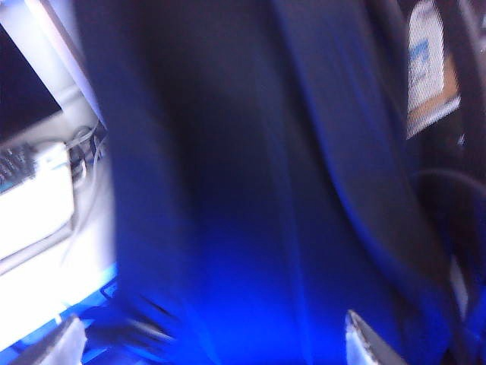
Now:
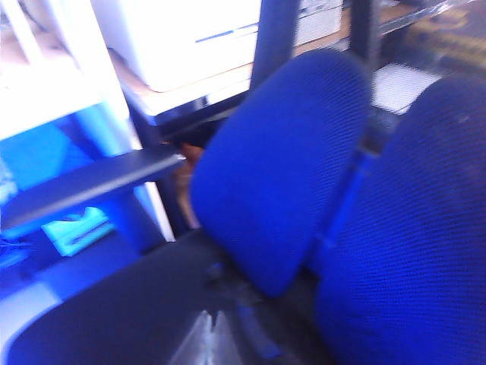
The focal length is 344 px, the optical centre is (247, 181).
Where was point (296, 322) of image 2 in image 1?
out of view
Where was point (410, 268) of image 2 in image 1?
out of view
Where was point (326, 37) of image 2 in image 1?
[433, 99]
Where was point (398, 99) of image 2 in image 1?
out of view
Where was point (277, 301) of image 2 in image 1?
out of view
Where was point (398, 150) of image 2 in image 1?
out of view
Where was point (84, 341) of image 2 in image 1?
out of view
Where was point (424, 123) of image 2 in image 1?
out of view
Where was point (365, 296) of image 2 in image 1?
out of view
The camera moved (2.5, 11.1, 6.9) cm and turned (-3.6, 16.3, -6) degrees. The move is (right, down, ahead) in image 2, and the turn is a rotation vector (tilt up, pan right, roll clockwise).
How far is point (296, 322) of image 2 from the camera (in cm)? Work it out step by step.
In image 1: out of view, so can't triangulate
Depth: about 51.1 cm
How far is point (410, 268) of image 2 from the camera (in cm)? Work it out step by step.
In image 1: out of view, so can't triangulate
Depth: about 28.8 cm
